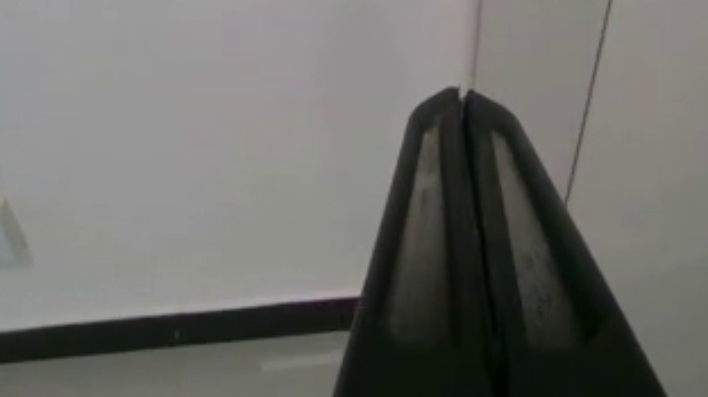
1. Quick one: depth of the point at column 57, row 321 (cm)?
119.1 cm
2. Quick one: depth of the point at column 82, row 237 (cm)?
106.0 cm
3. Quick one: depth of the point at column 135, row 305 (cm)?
117.7 cm
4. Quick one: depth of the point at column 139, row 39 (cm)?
84.3 cm
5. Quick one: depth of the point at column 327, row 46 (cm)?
86.8 cm
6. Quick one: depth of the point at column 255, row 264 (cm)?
113.9 cm
